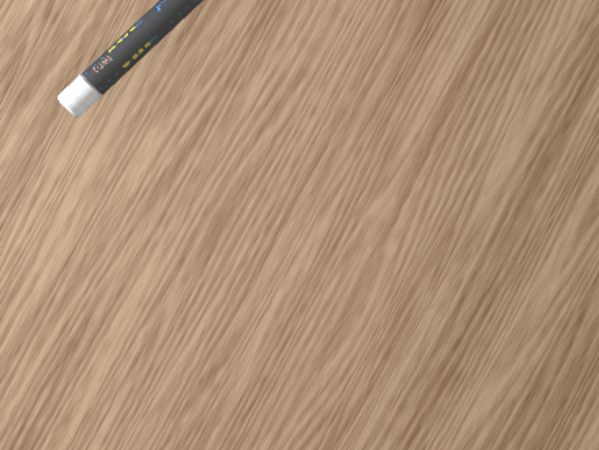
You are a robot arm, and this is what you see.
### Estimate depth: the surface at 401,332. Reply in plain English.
The depth of the surface at 401,332 is 415mm.

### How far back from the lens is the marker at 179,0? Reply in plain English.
The marker at 179,0 appears at a camera distance of 388mm.

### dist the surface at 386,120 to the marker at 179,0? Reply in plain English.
In the real scene, the surface at 386,120 and the marker at 179,0 are separated by 100mm, point to point.

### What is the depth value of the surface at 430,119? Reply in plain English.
The depth of the surface at 430,119 is 409mm.

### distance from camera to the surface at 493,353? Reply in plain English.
The depth of the surface at 493,353 is 418mm.

